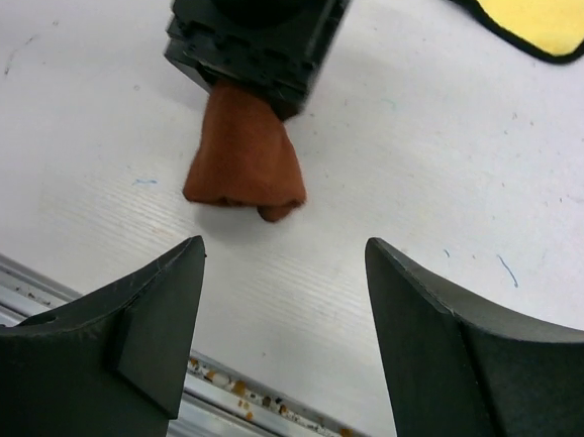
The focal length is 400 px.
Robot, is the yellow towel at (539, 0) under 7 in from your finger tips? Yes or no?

no

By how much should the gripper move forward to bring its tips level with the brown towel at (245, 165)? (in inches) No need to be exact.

approximately 3 in

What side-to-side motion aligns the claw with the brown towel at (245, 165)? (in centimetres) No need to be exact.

left 2 cm

